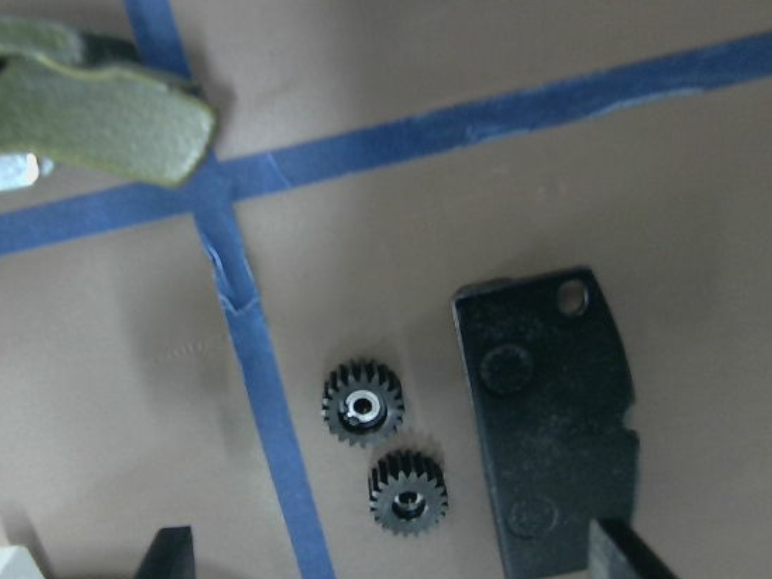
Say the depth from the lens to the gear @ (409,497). About 18.4 centimeters.
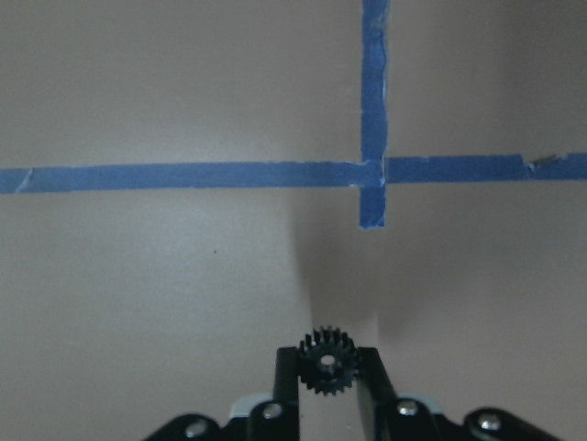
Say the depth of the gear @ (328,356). About 14.9 centimeters.
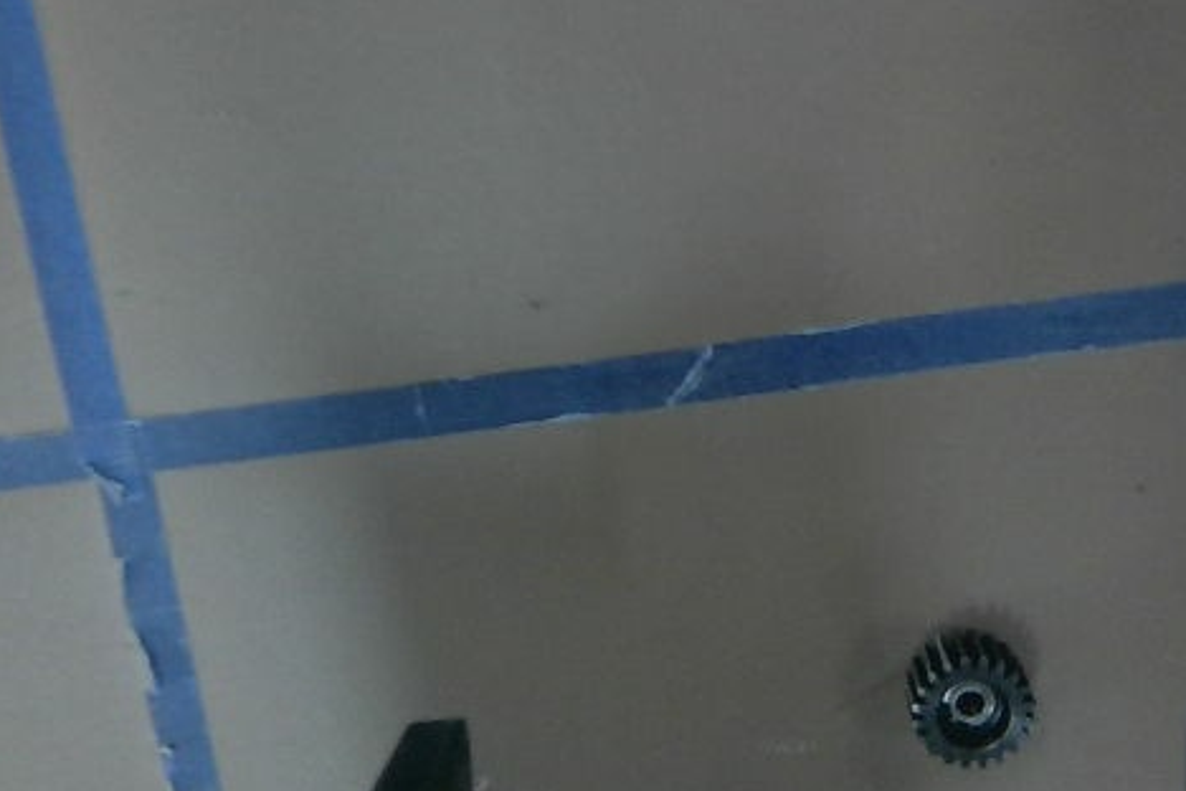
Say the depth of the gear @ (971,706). About 21.1 centimeters.
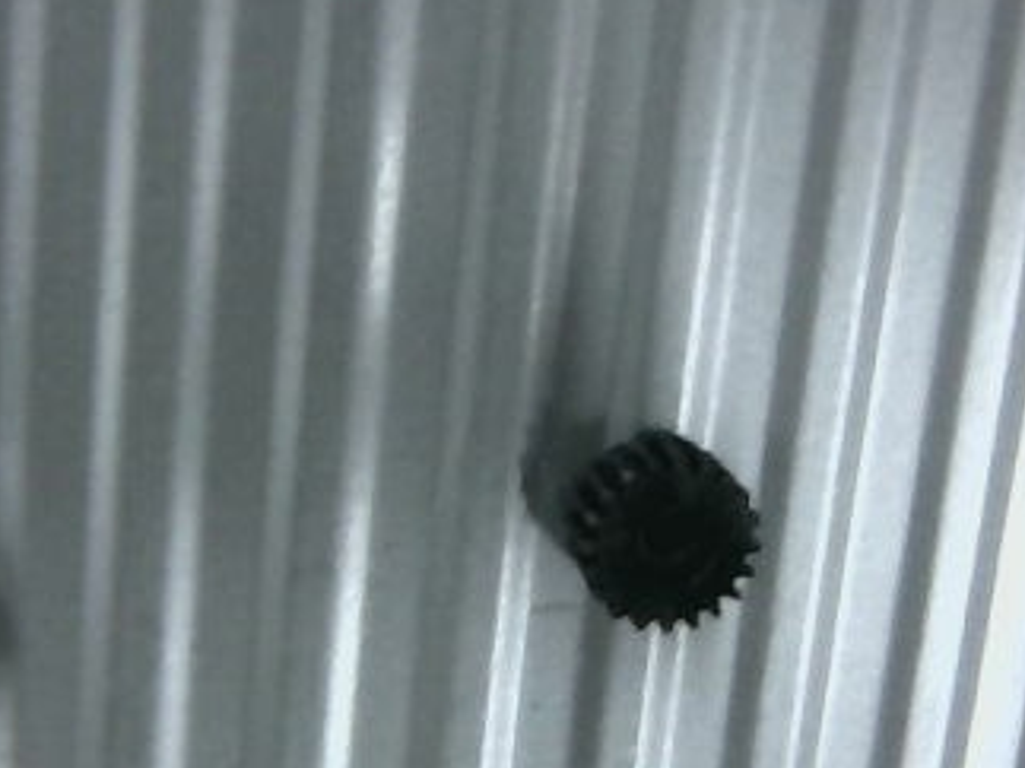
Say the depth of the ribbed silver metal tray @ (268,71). About 16.5 centimeters.
